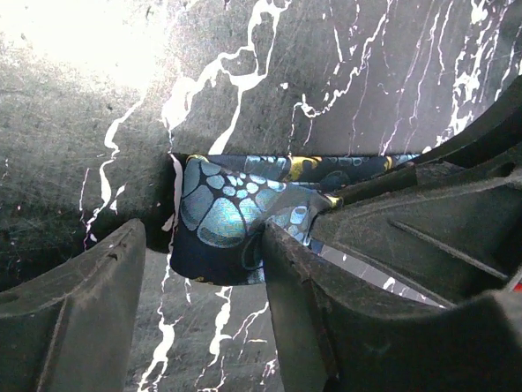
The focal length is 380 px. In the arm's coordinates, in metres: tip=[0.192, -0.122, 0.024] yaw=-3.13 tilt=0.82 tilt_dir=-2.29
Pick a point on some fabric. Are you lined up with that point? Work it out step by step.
Fabric: at (243, 189)
Spot straight below the gripper: (201, 229)
Offset right in the picture ≈ 0.011 m
Offset up in the picture ≈ 0.018 m
Picture right, in the arm's axes = (cos(yaw), sin(yaw)) = (cos(-3.13), sin(-3.13)) = (-1.000, -0.012)
Picture up, in the arm's axes = (-sin(yaw), cos(yaw)) = (0.012, -1.000)
Move = offset right × picture right + offset up × picture up = 0.011 × (-1.000, -0.012) + 0.018 × (0.012, -1.000) = (-0.011, -0.018) m
Target = tip + move = (0.192, -0.122) + (-0.011, -0.018) = (0.181, -0.140) m
Length of the move = √((-0.011)² + (-0.018)²) = 0.021 m
Lined up (within 0.02 m)? 0.021 ≥ 0.02, so no
